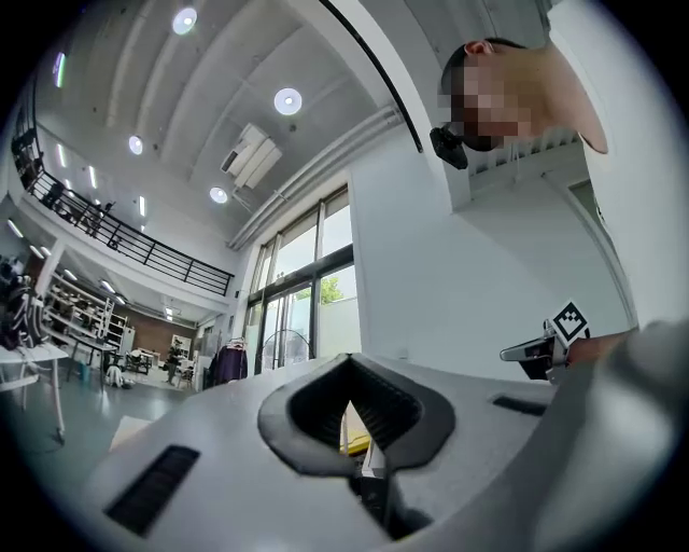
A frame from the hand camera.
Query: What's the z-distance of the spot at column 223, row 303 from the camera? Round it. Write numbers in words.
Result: Four hundred thirty-four centimetres
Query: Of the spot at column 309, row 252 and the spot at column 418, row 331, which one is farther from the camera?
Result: The spot at column 309, row 252
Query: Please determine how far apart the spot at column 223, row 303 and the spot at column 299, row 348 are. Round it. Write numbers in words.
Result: Three hundred sixty-nine centimetres
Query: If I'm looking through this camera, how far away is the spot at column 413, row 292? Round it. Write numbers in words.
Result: One hundred thirty-seven centimetres
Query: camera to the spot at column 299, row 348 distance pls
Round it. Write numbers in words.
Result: Two hundred thirty-seven centimetres
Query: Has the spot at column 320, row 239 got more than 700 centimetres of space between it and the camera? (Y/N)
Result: N
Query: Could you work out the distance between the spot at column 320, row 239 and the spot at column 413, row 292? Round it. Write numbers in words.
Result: Two hundred twenty-one centimetres
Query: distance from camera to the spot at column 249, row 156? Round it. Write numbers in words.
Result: Three hundred thirteen centimetres
